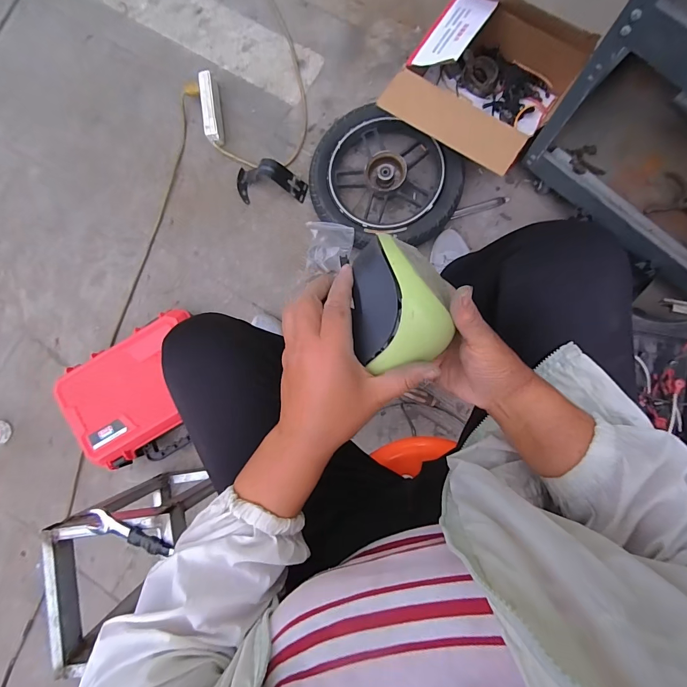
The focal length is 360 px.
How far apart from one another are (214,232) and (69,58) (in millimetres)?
685

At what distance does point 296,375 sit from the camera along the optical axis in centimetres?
28.6

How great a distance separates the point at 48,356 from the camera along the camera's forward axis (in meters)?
0.985

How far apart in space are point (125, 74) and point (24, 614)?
1472mm

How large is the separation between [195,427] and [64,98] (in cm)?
116.1

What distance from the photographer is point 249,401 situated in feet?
1.542

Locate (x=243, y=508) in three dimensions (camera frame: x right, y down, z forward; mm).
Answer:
(-78, 129, 278)

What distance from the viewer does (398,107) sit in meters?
0.759

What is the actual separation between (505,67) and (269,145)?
1.919 feet

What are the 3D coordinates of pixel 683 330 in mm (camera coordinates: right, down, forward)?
(693, -26, 725)

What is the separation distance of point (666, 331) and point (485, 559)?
0.804 metres

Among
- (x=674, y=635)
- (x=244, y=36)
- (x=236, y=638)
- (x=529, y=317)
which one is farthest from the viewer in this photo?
(x=244, y=36)

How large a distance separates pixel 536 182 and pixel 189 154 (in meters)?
0.883

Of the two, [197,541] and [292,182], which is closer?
[197,541]

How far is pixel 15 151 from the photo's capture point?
0.999 metres

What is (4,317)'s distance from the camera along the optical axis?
1.005 m

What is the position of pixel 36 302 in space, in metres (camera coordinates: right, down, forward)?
(-0.870, -0.116, 1.008)

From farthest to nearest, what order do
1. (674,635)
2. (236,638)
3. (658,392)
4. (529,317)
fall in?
1. (658,392)
2. (529,317)
3. (236,638)
4. (674,635)

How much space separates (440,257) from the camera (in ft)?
2.662

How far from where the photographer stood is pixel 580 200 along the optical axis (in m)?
0.742

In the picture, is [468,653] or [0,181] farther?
[0,181]

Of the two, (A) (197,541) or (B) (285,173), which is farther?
(B) (285,173)

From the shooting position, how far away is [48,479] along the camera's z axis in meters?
0.968
